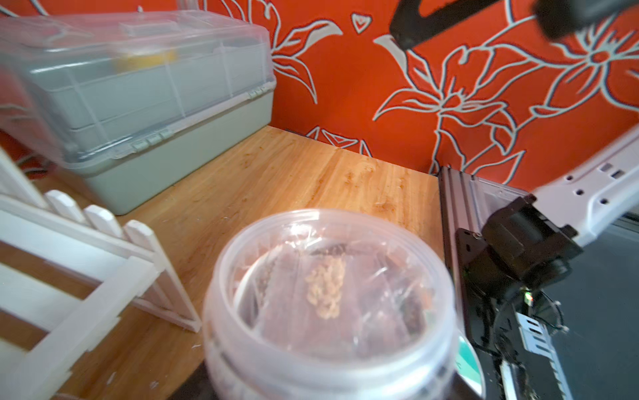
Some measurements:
Judging by eye, the point at (364, 136) is 61.9 cm from the camera.
distance from the point at (456, 274) to the point at (77, 235) is roughly 45.8 cm
Given the point at (431, 104) and the point at (99, 100), the farther one from the lens is the point at (431, 104).
The distance between the lens and the point at (456, 274) is 36.1 cm.
The distance between the camera and the point at (190, 321) comes out to 25.8 cm.
Judging by eye, the point at (77, 235) is 17.7 cm from the camera.
